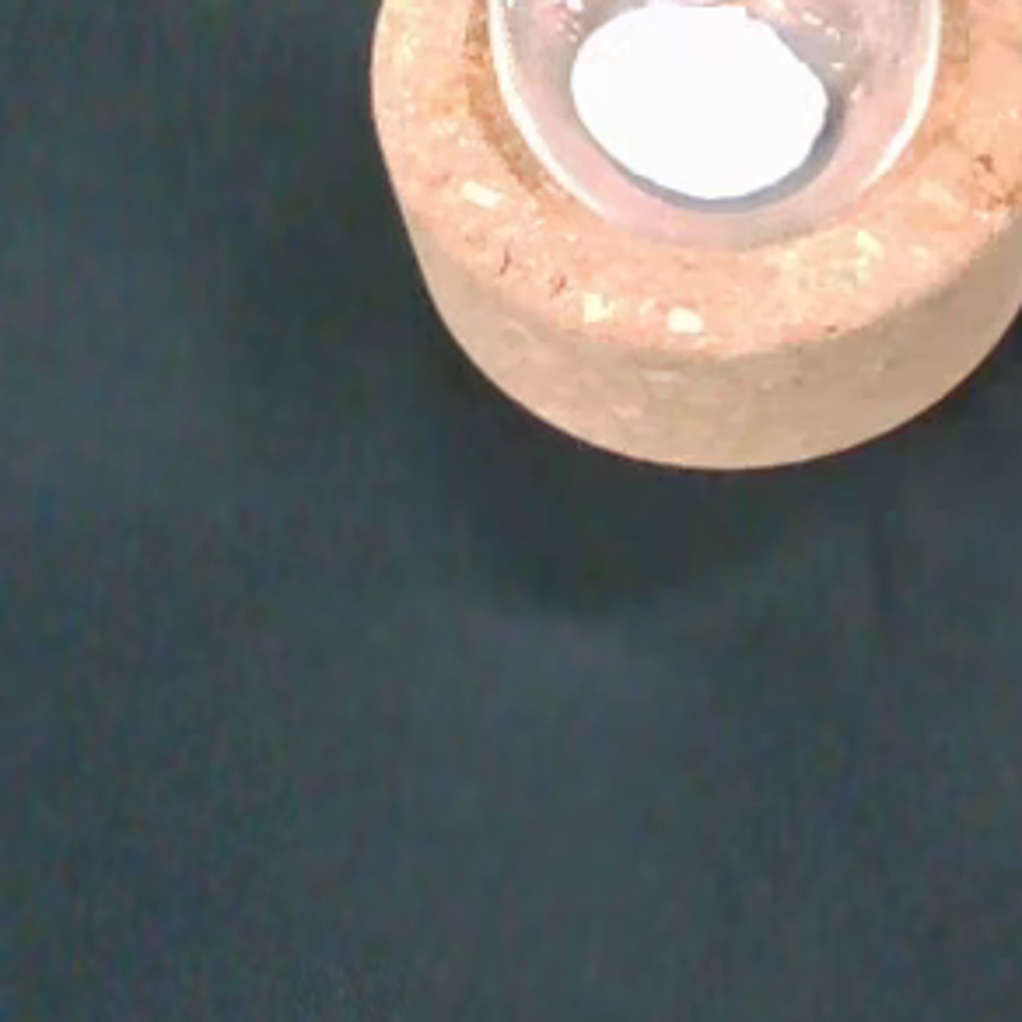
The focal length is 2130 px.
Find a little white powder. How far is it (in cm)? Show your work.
Pixel: (701, 99)
Endpoints: (572, 101), (827, 101)
Size in the image = 827 − 572 = 255 px
Actual size ≈ 2.8 cm
Depth = focal length × actual size / size in the image = 2130 × 2.8 / 255 = 23.4 cm
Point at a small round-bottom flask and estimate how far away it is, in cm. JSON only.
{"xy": [715, 1], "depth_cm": 22.1}
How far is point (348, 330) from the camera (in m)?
0.259
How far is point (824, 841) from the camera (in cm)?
23.0
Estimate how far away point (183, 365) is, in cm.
25.7
